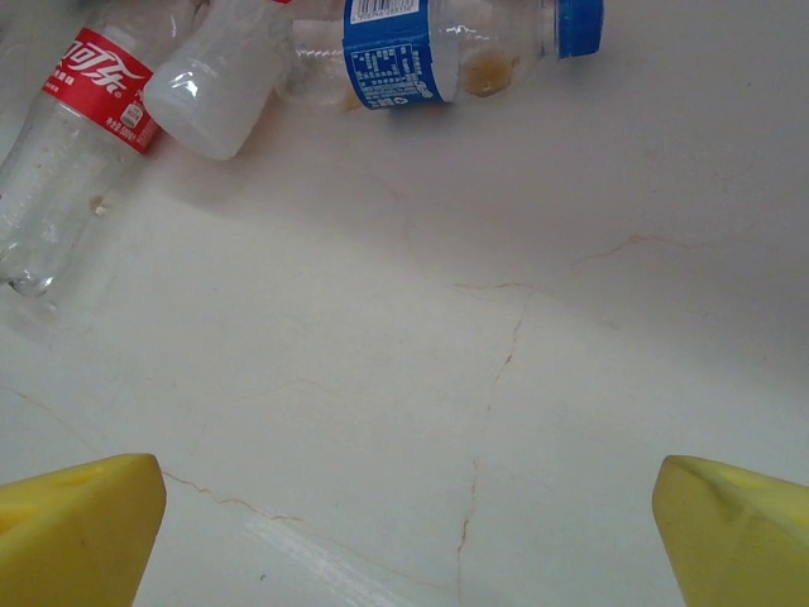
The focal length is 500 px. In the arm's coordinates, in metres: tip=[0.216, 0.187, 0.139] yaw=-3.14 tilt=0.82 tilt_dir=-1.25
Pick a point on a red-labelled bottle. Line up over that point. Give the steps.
Red-labelled bottle: pixel (76, 120)
Going straight down, the gripper lands at: (502, 468)
Gap right in the picture ≈ -0.232 m
Gap up in the picture ≈ 0.191 m
Picture right, in the arm's axes = (cos(yaw), sin(yaw)) = (cos(-3.14), sin(-3.14)) = (-1.000, -0.002)
Picture up, in the arm's axes = (-sin(yaw), cos(yaw)) = (0.002, -1.000)
Move = gap right × picture right + gap up × picture up = -0.232 × (-1.000, -0.002) + 0.191 × (0.002, -1.000) = (0.232, -0.191) m
Target = tip + move = (0.216, 0.187) + (0.232, -0.191) = (0.448, -0.004) m
Length of the move = √(0.232² + (-0.191)²) = 0.301 m
Lined up before the move (within 0.02 m)? 0.301 ≥ 0.02, so no
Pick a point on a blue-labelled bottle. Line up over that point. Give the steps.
Blue-labelled bottle: pixel (392, 51)
Going straight down, the gripper lands at: (502, 468)
Gap right in the picture ≈ -0.033 m
Gap up in the picture ≈ 0.178 m
Picture right, in the arm's axes = (cos(yaw), sin(yaw)) = (cos(-3.14), sin(-3.14)) = (-1.000, -0.002)
Picture up, in the arm's axes = (-sin(yaw), cos(yaw)) = (0.002, -1.000)
Move = gap right × picture right + gap up × picture up = -0.033 × (-1.000, -0.002) + 0.178 × (0.002, -1.000) = (0.033, -0.178) m
Target = tip + move = (0.216, 0.187) + (0.033, -0.178) = (0.249, 0.009) m
Length of the move = √(0.033² + (-0.178)²) = 0.181 m
Lined up before the move (within 0.02 m)? 0.181 ≥ 0.02, so no
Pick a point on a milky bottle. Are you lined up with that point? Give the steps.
Milky bottle: pixel (228, 82)
Going straight down, the gripper lands at: (502, 468)
Gap right in the picture ≈ -0.130 m
Gap up in the picture ≈ 0.195 m
Picture right, in the arm's axes = (cos(yaw), sin(yaw)) = (cos(-3.14), sin(-3.14)) = (-1.000, -0.002)
Picture up, in the arm's axes = (-sin(yaw), cos(yaw)) = (0.002, -1.000)
Move = gap right × picture right + gap up × picture up = -0.130 × (-1.000, -0.002) + 0.195 × (0.002, -1.000) = (0.130, -0.195) m
Target = tip + move = (0.216, 0.187) + (0.130, -0.195) = (0.346, -0.008) m
Length of the move = √(0.130² + (-0.195)²) = 0.234 m
Lined up (within 0.02 m)? 0.234 ≥ 0.02, so no
